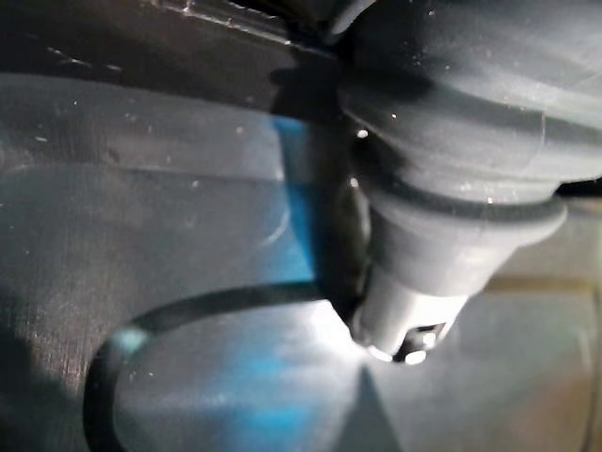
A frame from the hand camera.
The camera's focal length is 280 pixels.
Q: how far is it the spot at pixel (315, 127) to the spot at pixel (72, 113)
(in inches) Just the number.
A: 2.8
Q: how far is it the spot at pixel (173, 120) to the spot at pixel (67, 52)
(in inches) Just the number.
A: 1.1
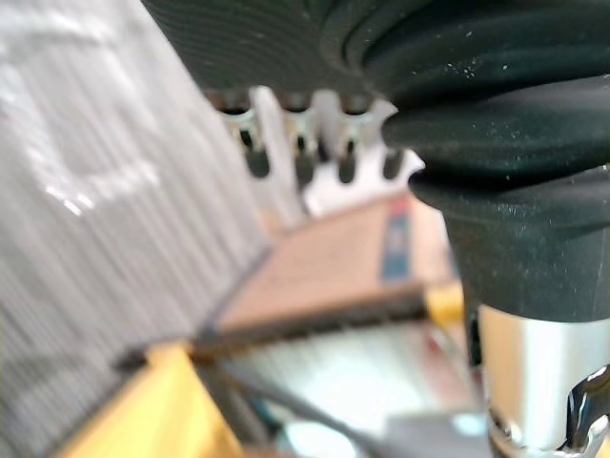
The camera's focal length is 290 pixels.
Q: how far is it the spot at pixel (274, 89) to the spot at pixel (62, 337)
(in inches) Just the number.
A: 25.2
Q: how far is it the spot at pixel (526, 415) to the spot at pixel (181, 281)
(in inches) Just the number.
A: 32.0
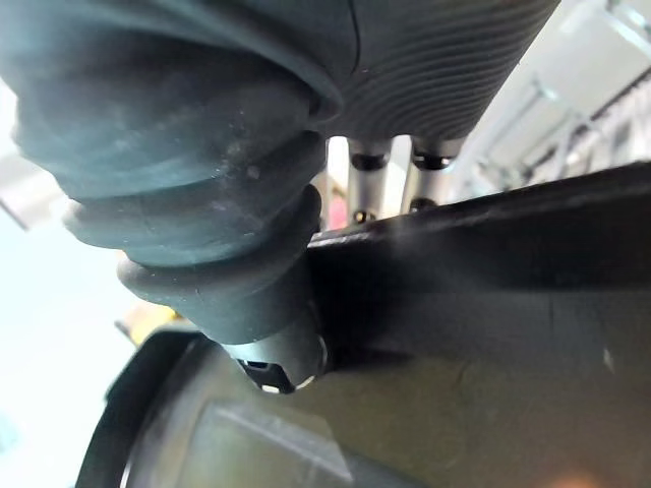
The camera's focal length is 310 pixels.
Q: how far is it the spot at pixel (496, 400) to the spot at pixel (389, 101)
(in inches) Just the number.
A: 3.4
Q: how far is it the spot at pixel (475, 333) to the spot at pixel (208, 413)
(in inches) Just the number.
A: 5.3
